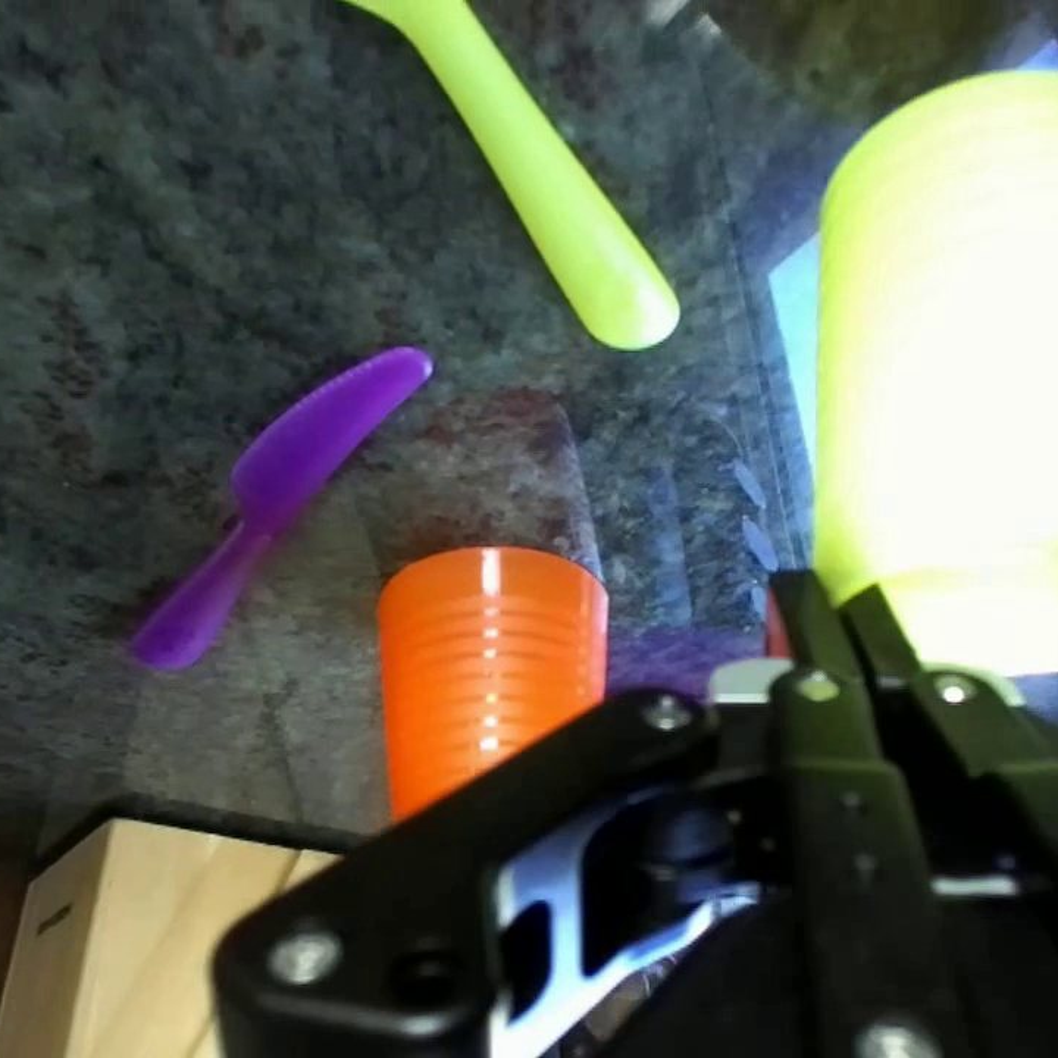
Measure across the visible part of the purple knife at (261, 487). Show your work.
Actual size ≈ 2.3 cm
Opposite edges: (234, 466), (296, 516)
Size in the image = √((296 − 234)² + (516 − 466)²) = 80 px
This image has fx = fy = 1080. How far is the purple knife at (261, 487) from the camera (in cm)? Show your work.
Distance = focal length × actual size ÷ size in the image = 1080 × 2.3 ÷ 80 = 31.1 cm
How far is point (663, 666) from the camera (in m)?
0.41
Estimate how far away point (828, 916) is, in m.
0.08
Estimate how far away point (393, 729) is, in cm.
32.4
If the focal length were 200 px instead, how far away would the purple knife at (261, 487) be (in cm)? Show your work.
Distance = focal length × actual size ÷ size in the image = 200 × 2.3 ÷ 80 = 5.7 cm
